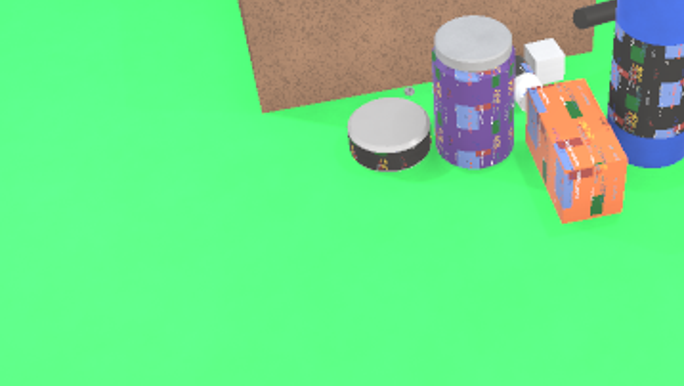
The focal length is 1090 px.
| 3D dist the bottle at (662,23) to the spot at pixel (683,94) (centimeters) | 9 |
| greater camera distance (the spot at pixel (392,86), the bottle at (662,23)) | spot at pixel (392,86) |
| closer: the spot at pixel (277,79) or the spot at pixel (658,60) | spot at pixel (658,60) |
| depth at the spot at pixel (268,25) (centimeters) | 112 |
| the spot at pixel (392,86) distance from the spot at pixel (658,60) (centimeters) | 32 |
